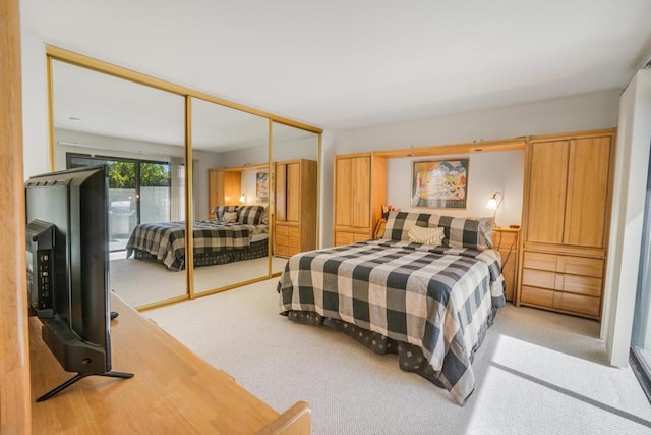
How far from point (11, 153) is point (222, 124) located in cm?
387

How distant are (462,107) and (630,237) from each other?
2239mm

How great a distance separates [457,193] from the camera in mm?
4086

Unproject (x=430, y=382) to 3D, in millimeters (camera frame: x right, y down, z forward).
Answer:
(717, 1123, 2031)

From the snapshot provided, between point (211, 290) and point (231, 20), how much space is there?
9.52 ft

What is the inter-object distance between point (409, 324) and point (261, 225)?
2833mm

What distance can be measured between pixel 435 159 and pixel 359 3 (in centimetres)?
283

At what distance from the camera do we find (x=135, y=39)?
7.43 ft

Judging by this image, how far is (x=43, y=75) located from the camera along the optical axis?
2340 mm

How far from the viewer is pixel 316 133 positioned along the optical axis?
5.04 metres

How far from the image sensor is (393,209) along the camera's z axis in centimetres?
461

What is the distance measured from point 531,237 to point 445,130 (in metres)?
1.78

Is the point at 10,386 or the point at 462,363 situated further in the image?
the point at 462,363

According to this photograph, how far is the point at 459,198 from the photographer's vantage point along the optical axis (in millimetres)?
4074

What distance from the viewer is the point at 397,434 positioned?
5.18 feet

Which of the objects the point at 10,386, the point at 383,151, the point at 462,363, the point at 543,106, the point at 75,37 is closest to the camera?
the point at 10,386

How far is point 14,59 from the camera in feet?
1.19

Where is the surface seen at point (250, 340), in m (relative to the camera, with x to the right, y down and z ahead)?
(-0.64, 1.05, 2.55)

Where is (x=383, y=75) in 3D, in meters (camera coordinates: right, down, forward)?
(0.56, -1.35, 2.84)

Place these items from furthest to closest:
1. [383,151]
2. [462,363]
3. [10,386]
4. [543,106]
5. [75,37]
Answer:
1. [383,151]
2. [543,106]
3. [75,37]
4. [462,363]
5. [10,386]

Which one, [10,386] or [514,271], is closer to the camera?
[10,386]

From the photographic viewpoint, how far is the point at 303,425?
68cm
